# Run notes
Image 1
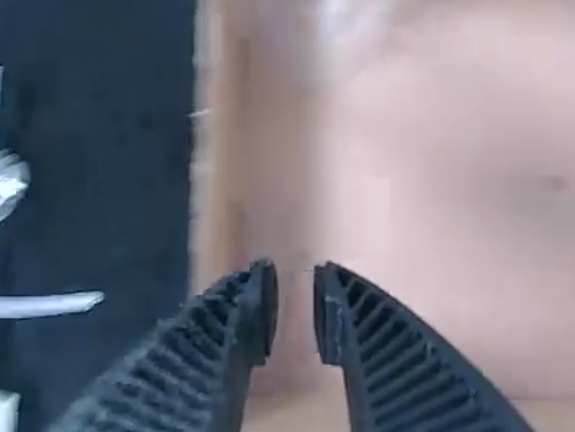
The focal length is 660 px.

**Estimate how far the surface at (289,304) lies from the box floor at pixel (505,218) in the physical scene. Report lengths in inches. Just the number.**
2.8

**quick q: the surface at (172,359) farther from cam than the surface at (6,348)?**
No.

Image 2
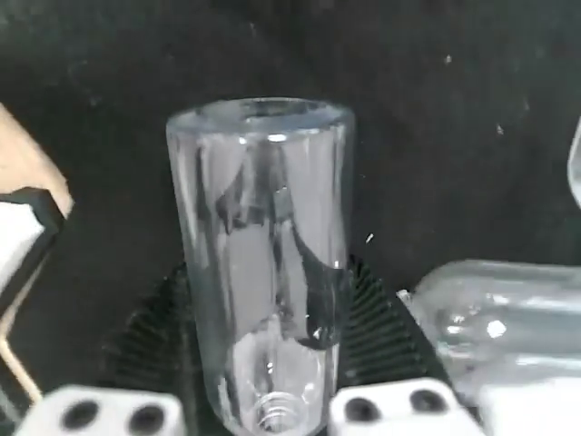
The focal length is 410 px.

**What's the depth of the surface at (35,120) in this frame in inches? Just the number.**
5.1

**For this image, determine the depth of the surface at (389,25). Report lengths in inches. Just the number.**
4.8

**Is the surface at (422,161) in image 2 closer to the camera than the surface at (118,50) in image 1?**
Yes.

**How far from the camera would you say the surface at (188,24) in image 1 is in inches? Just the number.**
7.9

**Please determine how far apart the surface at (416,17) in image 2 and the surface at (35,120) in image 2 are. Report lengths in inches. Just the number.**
4.7

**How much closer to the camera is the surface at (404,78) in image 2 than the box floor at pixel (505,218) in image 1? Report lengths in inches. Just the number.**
3.0

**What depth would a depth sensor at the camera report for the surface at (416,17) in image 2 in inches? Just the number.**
4.7

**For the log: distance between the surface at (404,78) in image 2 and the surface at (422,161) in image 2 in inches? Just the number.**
1.0

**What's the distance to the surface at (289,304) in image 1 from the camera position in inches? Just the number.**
7.9

